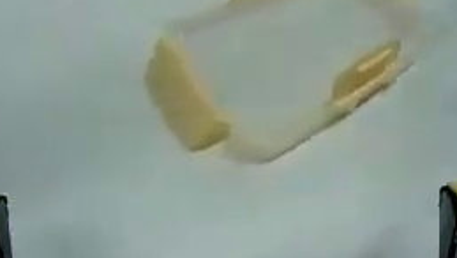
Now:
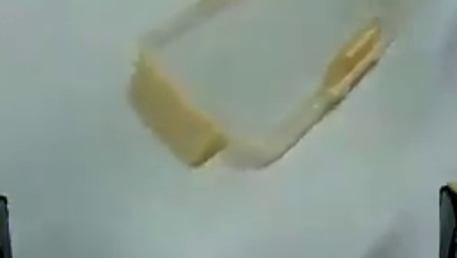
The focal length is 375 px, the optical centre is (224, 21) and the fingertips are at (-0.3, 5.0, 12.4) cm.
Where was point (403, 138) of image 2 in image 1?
[407, 156]
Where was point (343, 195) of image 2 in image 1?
[337, 201]
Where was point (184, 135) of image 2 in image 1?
[189, 120]
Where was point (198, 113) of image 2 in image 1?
[205, 103]
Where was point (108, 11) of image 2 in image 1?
out of view
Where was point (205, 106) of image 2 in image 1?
[214, 98]
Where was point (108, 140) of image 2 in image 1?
[117, 116]
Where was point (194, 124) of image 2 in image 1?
[200, 111]
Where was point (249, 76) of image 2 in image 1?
[262, 77]
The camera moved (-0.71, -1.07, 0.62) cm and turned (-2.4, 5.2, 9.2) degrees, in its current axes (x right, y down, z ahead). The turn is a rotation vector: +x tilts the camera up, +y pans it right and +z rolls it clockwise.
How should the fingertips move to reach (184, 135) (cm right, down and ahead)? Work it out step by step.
Same point in image 1: (189, 120)
Lens distortion: small
With the camera's turn undone = (189, 120) rotated by (2.4, -5.2, -9.2) degrees = (170, 111)
Disparity in y = 111 - 135 = -24 px
Pixels from centre = 111 - 21 = 90 px
Depth = (focal length * move down - pixels from centre * move ahead) / disparity = (375 * (-1.07) - 90 * 0.62) / (-24) = (-401.25 - 55.8) / (-24) = -457.05 / (-24) = 19.0 cm
Right of the camera ~ -2.1 cm
Down from the camera ~ 6.0 cm
From the fingertips = (right, down, depth) - fingertips = (-2.1, 6.0, 19.0) - (-0.3, 5.0, 12.4) = (-1.8, 1.0, 6.6) cm
If I closed now, would that point be between the fingertips? no
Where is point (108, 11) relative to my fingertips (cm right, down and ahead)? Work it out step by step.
Same point in image 1: out of view, so can't triangulate
Estimated depth ~ 25.6 cm
Right of the camera ~ -8.2 cm
Down from the camera ~ -0.7 cm
From the fingertips = (right, down, depth) - fingertips = (-8.2, -0.7, 25.6) - (-0.3, 5.0, 12.4) = (-7.9, -5.7, 13.2) cm
If I closed now, would that point be between the fingertips? no
